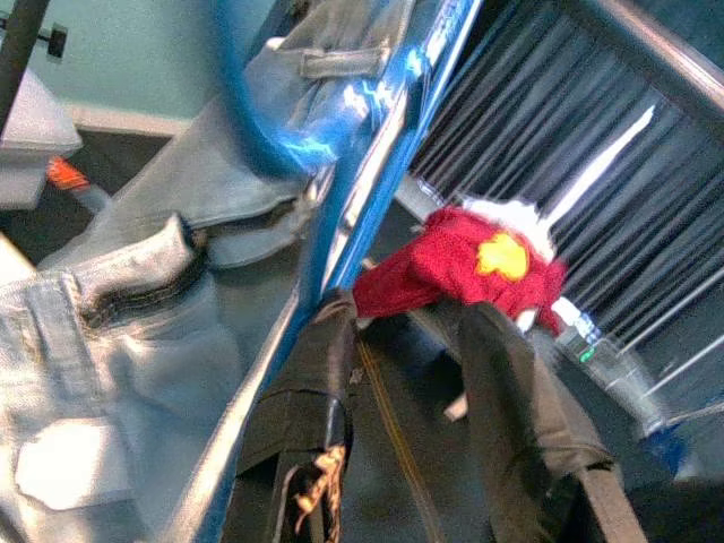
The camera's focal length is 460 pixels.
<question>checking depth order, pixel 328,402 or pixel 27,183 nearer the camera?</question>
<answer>Pixel 328,402.</answer>
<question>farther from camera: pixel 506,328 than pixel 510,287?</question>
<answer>No.</answer>
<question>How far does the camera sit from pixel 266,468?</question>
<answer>6.3cm.</answer>
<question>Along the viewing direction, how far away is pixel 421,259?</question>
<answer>127.9cm.</answer>
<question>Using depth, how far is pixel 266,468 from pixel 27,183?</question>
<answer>112.0cm.</answer>
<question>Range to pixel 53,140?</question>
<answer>89.6cm.</answer>
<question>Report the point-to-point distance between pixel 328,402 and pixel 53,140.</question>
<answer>105.5cm.</answer>
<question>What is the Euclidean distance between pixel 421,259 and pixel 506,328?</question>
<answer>120.0cm.</answer>
